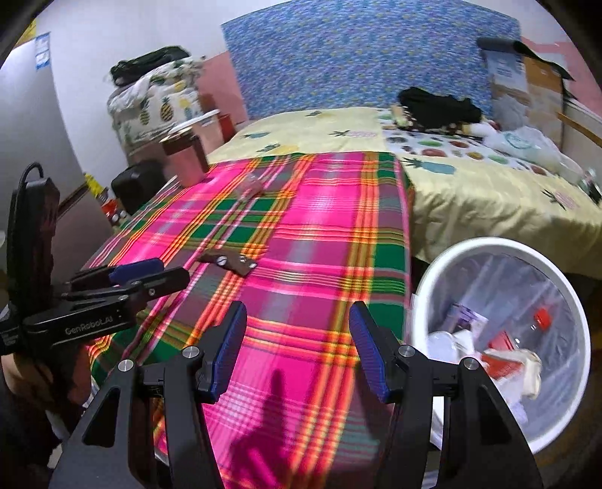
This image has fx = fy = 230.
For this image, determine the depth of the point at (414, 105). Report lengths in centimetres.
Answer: 79.6 centimetres
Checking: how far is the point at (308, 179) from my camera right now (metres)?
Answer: 0.396 metres
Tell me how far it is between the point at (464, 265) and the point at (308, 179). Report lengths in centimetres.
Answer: 28.8 centimetres
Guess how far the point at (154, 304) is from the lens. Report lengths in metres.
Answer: 0.241 metres
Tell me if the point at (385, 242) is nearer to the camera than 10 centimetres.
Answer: no
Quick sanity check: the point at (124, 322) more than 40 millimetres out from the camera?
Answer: yes
